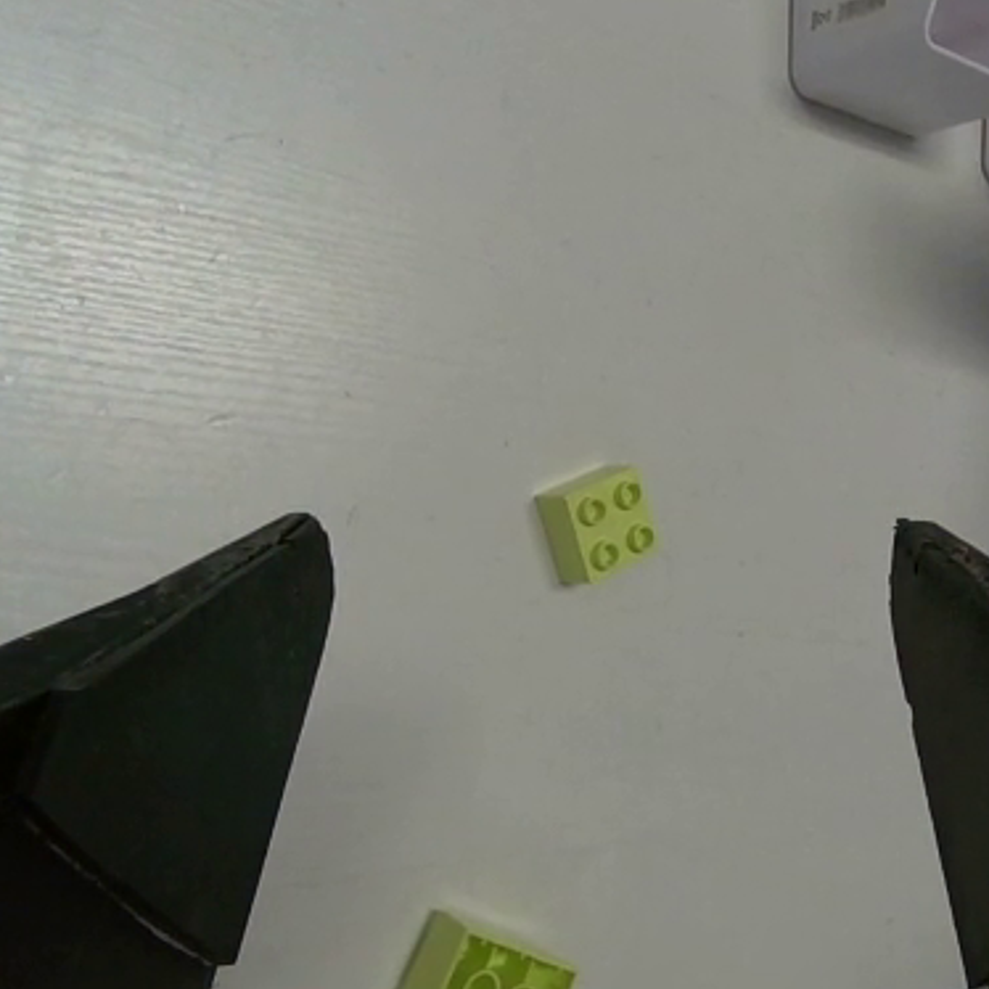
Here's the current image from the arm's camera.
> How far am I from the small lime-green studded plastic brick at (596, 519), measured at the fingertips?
19.9 cm
